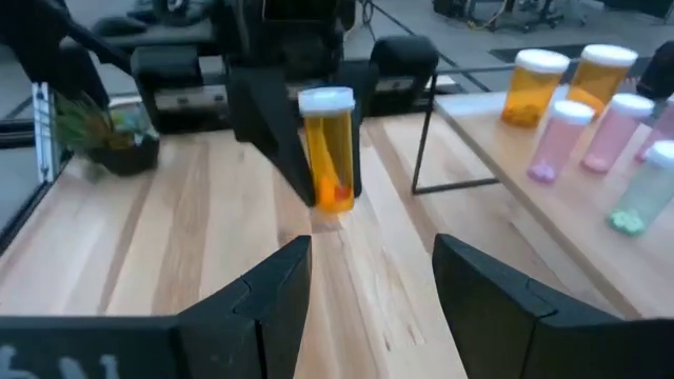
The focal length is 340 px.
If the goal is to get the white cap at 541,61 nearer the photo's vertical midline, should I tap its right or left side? Right.
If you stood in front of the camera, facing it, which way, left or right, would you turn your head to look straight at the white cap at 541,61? Left.
